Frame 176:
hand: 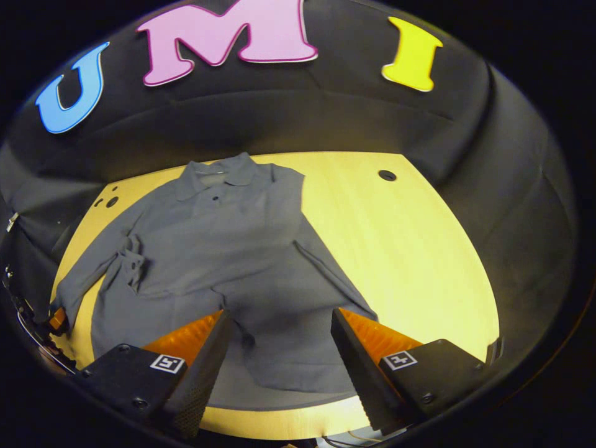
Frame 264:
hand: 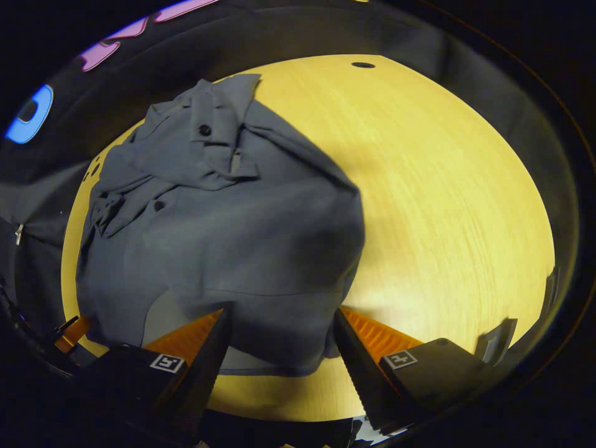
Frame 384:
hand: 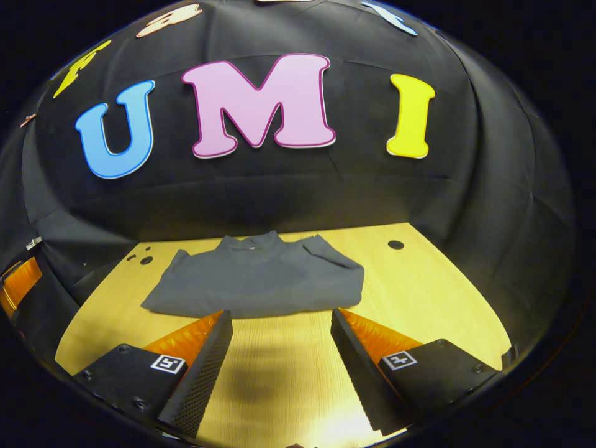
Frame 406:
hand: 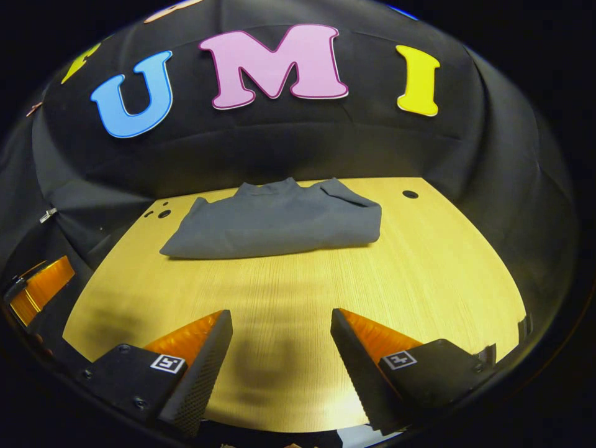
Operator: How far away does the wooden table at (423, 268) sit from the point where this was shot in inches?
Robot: 12.9 inches
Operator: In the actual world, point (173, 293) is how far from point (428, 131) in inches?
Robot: 35.4 inches
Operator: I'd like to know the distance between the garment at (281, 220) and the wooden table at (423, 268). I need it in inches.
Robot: 13.4 inches
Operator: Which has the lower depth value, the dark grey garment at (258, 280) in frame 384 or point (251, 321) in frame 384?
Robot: point (251, 321) in frame 384
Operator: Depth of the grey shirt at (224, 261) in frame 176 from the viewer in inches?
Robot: 12.1 inches
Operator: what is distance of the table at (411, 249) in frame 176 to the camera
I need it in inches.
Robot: 13.5 inches
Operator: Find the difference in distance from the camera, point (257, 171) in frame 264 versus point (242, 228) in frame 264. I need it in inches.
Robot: 1.5 inches
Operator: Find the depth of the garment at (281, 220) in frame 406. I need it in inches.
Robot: 18.7 inches
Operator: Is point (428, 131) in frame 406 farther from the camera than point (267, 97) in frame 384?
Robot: yes
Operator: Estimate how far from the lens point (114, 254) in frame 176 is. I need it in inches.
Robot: 11.3 inches
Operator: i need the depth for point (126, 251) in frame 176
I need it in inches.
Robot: 10.7 inches
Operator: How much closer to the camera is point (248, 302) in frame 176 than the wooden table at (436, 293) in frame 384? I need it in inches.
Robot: 3.6 inches
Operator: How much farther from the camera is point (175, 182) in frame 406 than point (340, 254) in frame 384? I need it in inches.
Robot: 5.5 inches
